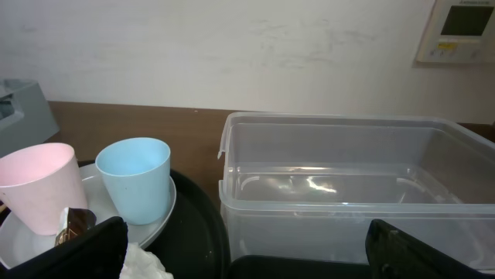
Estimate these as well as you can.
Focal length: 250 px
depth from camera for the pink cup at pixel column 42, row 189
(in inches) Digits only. 9.4
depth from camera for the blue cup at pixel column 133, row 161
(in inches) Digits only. 11.8
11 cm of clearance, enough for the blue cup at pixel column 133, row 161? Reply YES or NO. YES.
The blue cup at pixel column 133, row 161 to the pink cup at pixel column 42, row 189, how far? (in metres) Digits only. 0.089
